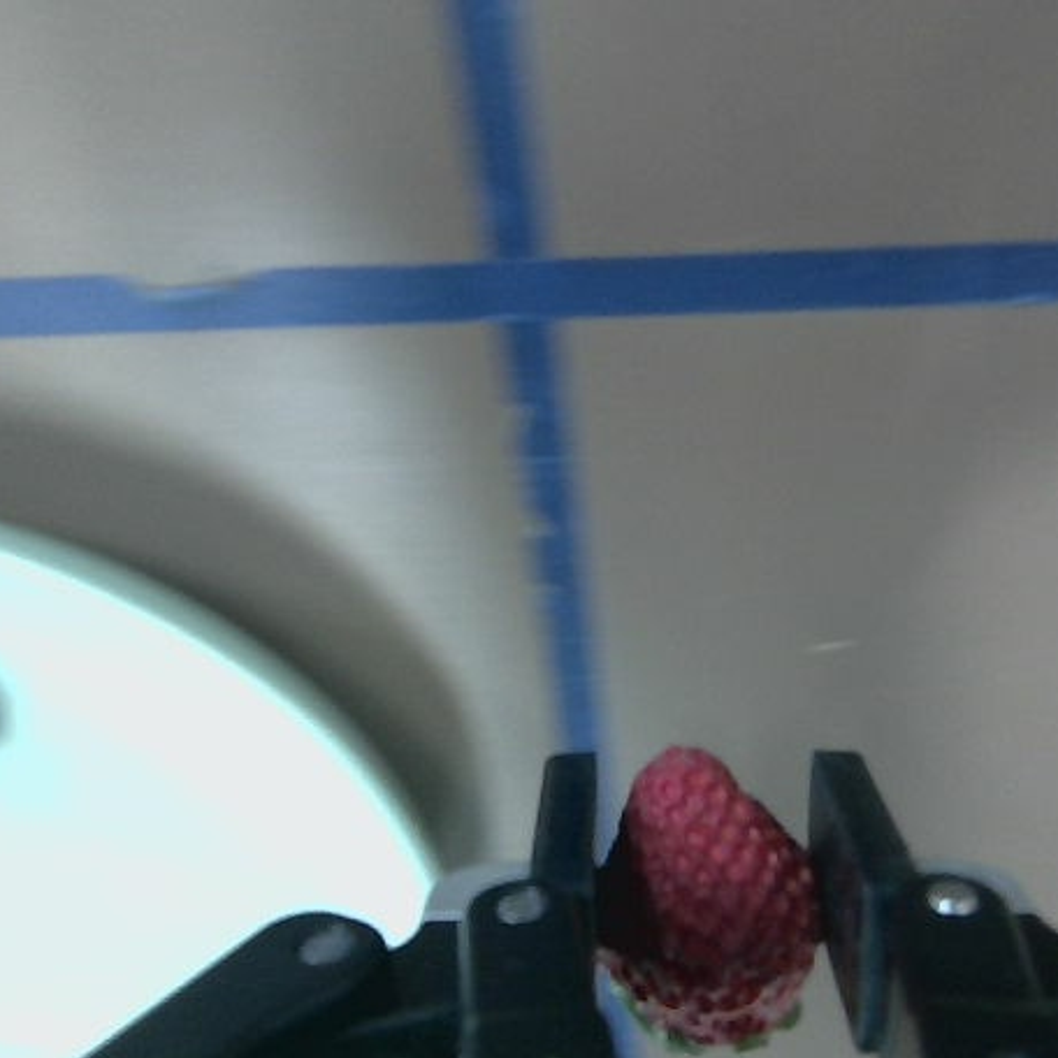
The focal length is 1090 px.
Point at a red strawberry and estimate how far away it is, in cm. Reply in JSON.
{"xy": [706, 894], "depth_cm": 13.0}
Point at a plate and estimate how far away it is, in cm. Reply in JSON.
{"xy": [170, 799], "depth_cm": 22.9}
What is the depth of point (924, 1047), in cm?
8.3
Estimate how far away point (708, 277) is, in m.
0.170
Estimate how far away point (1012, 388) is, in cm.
17.9
